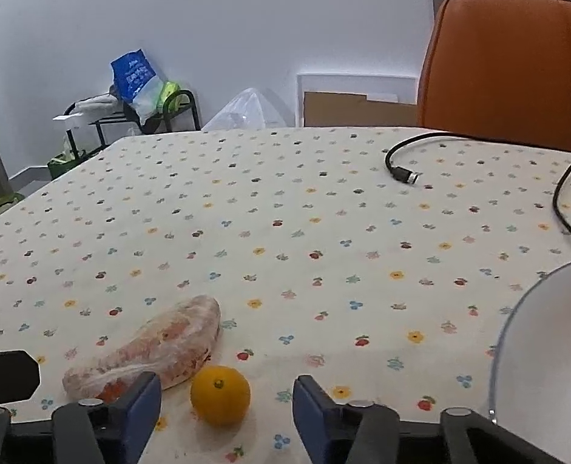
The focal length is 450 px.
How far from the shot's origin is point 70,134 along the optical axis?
1.951 meters

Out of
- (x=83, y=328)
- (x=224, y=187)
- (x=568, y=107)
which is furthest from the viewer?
(x=568, y=107)

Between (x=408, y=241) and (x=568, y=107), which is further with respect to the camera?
(x=568, y=107)

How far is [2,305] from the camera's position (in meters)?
0.265

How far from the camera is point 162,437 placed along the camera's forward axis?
0.173 meters

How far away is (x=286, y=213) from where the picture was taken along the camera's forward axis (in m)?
0.327

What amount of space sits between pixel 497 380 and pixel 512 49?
1.583 feet

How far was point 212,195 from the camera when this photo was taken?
0.371 metres

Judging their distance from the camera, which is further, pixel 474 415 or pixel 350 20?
pixel 350 20

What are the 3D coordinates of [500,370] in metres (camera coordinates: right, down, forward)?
(0.077, 0.046, 0.141)

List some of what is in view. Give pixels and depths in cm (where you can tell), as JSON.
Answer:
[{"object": "white plate", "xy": [534, 311], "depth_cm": 16.8}, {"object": "black cable", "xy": [556, 201]}, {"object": "orange chair", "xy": [553, 74], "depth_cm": 48.5}]

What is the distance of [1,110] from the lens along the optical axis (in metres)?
2.304

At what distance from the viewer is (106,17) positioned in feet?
5.908

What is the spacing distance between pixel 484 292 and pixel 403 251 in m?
0.059

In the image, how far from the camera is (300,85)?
65.87 inches

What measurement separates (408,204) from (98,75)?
207.2 cm

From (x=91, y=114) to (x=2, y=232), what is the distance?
1709mm

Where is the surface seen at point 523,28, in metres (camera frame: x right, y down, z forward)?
(0.307, -0.260, 0.474)
